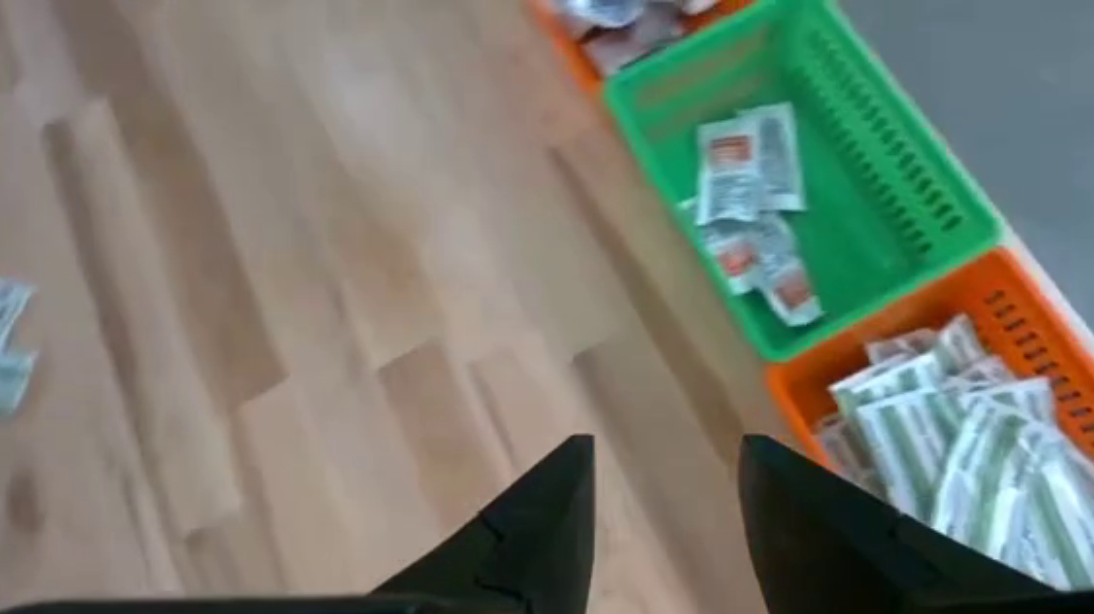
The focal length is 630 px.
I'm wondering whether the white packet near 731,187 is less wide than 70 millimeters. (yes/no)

Yes.

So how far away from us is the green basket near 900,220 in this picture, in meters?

Approximately 0.300 meters.

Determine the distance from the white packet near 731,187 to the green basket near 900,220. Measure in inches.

About 3.2 inches, straight-line.

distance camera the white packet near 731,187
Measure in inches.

Its depth is about 12.6 inches.

